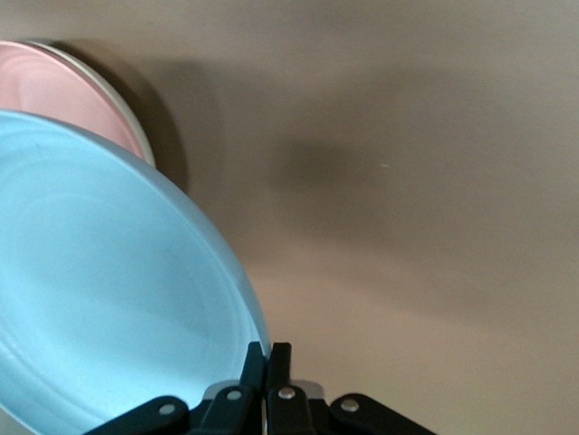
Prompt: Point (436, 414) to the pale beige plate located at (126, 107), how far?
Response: Just about 44.4 cm.

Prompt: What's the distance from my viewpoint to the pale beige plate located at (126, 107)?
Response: Roughly 32.7 cm from the viewpoint.

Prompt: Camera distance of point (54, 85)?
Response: Roughly 33.9 cm from the viewpoint.

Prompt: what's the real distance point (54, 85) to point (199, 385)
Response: It's about 29.4 cm.

